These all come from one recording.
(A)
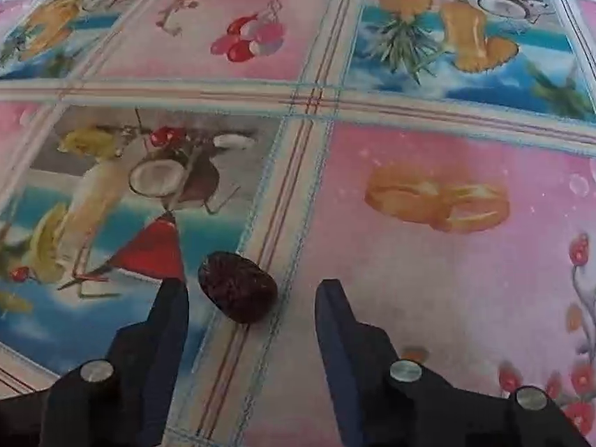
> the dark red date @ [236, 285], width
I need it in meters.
0.018
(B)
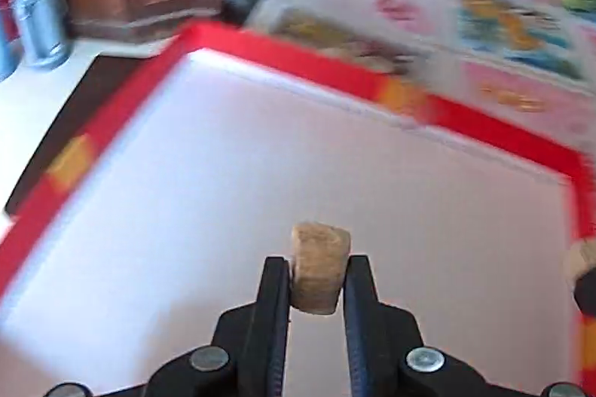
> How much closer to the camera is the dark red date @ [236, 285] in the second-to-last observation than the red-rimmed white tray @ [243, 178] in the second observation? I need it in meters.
0.106
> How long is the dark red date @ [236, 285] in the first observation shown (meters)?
0.026
